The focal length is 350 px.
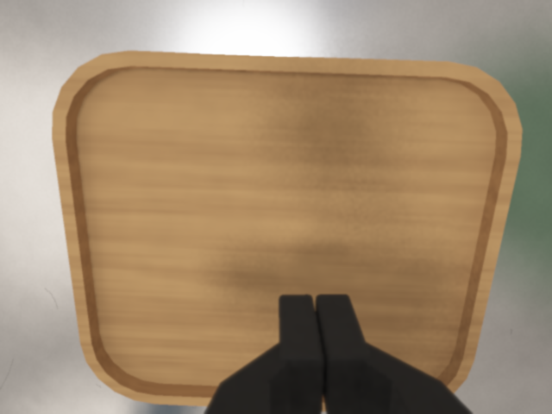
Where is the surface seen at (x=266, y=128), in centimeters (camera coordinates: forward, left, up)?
(14.7, 0.4, 3.3)

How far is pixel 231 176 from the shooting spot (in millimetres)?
153

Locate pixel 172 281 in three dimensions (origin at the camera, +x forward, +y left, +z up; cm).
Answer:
(16.8, 5.0, -3.6)

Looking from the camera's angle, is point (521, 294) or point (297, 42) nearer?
point (297, 42)

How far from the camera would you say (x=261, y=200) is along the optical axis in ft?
0.51

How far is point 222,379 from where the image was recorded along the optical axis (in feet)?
0.60

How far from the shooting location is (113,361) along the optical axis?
18.1 cm

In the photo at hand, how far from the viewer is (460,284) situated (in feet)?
0.54

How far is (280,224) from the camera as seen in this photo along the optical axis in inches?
6.26

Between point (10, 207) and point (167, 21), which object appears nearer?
point (167, 21)

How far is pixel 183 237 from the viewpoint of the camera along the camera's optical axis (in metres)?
0.16

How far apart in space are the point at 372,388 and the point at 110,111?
0.458 feet

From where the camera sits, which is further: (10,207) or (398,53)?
(10,207)

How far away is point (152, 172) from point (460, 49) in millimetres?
138

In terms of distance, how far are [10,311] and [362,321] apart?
6.99 inches

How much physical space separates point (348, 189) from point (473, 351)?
99 mm

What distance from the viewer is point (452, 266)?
0.16 metres

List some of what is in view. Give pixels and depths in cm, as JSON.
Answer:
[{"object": "tray", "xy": [277, 208], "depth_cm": 15.7}]
